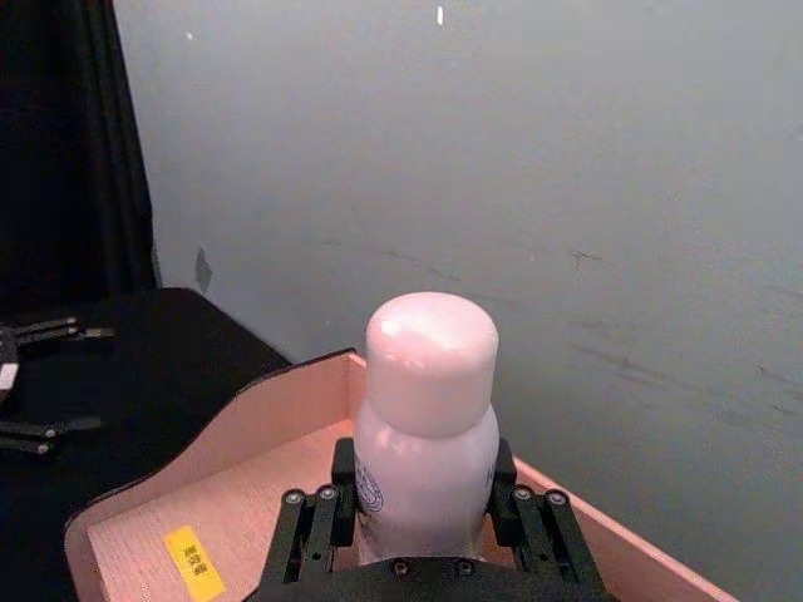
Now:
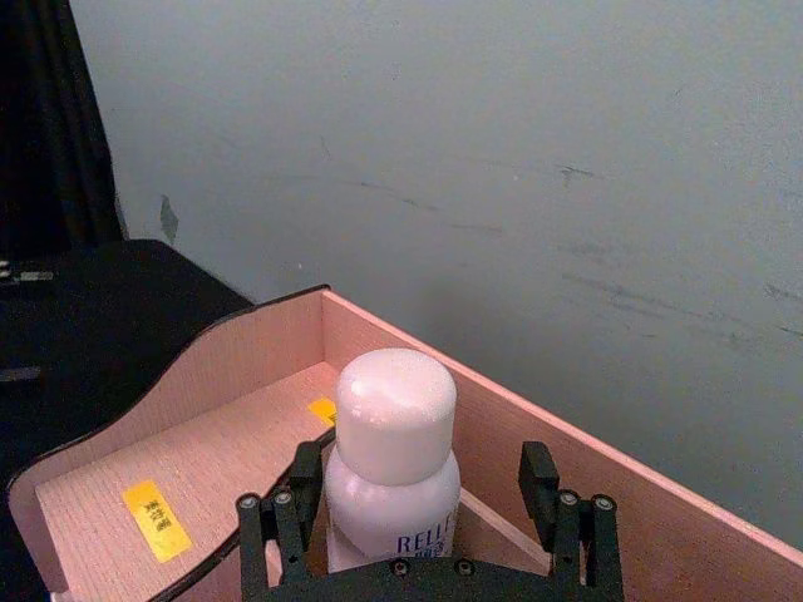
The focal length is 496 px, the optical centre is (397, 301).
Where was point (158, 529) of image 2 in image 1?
[195, 574]
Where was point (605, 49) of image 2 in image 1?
[608, 152]
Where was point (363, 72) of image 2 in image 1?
[393, 154]
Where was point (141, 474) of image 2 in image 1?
[180, 520]
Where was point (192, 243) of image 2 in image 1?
[223, 295]
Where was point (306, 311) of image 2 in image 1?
[334, 372]
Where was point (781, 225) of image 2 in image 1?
[767, 314]
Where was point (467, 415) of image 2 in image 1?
hidden
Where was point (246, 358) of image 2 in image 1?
[278, 413]
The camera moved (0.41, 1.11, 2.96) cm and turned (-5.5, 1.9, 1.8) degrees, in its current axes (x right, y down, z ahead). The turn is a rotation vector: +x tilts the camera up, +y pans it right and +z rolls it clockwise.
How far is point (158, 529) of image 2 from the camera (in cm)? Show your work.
Same point in image 1: (195, 574)
Lens distortion: small
Corrected for the turn = (195, 574) rotated by (5.5, -1.9, -1.8) degrees = (193, 524)
Shift in x = 193 − 158 = 35 px
Pixels from centre = 193 − 397 = -204 px
Depth = (focal length × move right − pixels from centre × move ahead) / shift = (496 × 0.41 − (-204) × 2.96) / 35 = (203.36 − (-603.84)) / 35 = 807.2 / 35 = 23.1 cm
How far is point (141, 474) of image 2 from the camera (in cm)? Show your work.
Same point in image 1: (180, 520)
Lens distortion: small
Corrected for the turn = (180, 520) rotated by (5.5, -1.9, -1.8) degrees = (175, 475)
Shift in x = 175 − 141 = 34 px
Pixels from centre = 175 − 397 = -222 px
Depth = (focal length × move right − pixels from centre × move ahead) / shift = (496 × 0.41 − (-222) × 2.96) / 34 = (203.36 − (-657.12)) / 34 = 860.48 / 34 = 25.3 cm
